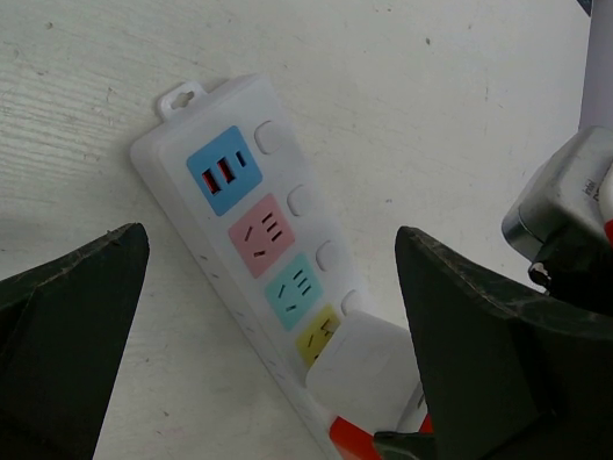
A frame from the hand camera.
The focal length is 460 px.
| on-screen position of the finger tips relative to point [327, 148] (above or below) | below |
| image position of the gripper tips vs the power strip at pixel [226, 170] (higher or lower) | lower |
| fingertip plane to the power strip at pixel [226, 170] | 6.6 cm |
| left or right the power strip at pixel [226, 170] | left |
